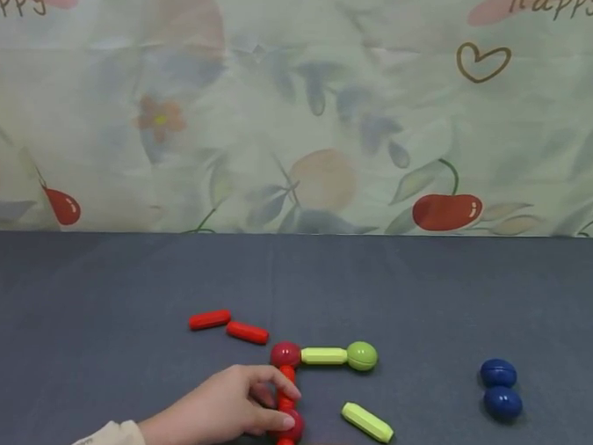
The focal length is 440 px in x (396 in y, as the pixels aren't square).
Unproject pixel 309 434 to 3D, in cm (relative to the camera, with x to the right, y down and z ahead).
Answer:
(1.2, 24.0, 45.0)

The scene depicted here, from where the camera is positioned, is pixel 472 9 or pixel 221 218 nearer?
pixel 472 9

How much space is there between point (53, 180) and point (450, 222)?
0.612 metres

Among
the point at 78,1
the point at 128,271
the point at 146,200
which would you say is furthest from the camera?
the point at 146,200

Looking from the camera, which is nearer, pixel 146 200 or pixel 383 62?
pixel 383 62

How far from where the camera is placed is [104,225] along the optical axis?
0.689 metres

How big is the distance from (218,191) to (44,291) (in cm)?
29.8

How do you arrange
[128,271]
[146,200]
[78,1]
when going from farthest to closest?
[146,200]
[128,271]
[78,1]

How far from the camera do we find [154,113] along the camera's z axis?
587 millimetres

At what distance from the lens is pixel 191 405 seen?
35.6cm

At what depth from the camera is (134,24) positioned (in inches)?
20.01

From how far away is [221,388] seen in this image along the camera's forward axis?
0.379 meters

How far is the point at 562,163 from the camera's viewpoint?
0.631 m

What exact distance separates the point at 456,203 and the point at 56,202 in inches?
24.39

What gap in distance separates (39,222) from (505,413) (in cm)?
77.4

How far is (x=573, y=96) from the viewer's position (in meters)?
0.562

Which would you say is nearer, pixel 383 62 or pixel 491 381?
pixel 491 381

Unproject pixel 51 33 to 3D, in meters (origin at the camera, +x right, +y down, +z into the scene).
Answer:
(-0.291, -0.249, 0.491)

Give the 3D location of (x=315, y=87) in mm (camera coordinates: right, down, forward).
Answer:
(24, -195, 577)

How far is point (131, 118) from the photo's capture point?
0.583 m

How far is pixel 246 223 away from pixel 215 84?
25.6 cm

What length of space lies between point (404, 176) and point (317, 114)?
0.525ft

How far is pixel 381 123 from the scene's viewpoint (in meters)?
0.602
